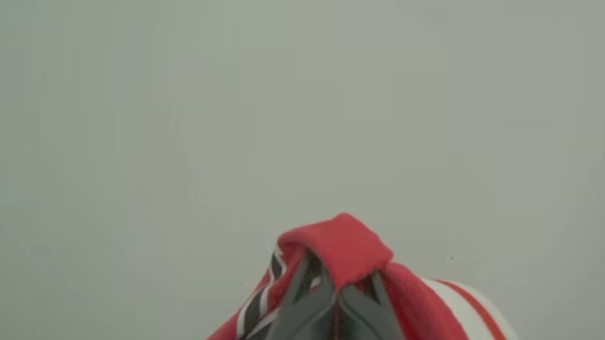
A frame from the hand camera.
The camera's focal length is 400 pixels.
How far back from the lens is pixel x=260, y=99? About 0.407 m from the camera.
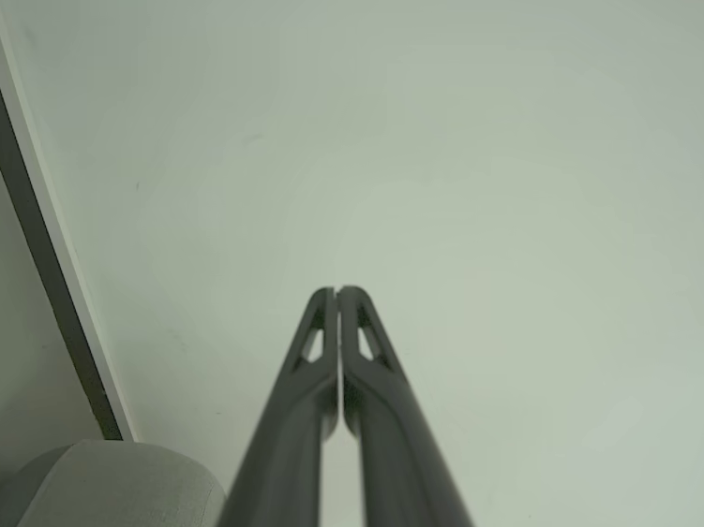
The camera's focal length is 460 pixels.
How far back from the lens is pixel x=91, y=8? About 0.534 m from the camera.
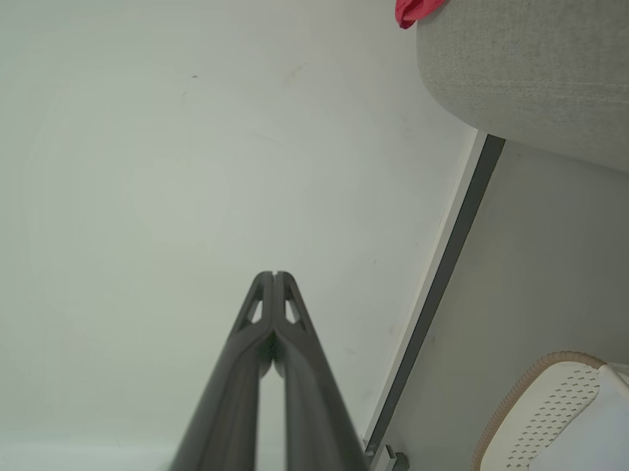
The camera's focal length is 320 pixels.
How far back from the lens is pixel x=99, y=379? About 0.757 m from the camera.
